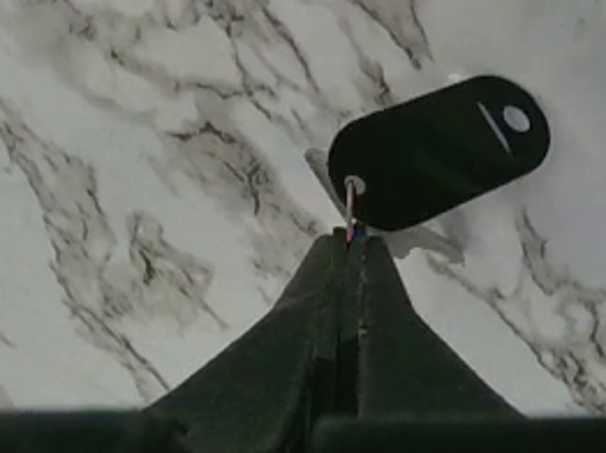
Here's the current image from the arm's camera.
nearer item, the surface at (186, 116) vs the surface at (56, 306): surface at (186, 116)
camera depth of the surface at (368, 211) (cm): 19.7
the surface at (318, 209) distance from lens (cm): 20.6
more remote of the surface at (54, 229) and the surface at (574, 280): surface at (54, 229)
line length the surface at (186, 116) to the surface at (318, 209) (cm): 3.6
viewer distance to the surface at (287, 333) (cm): 10.3
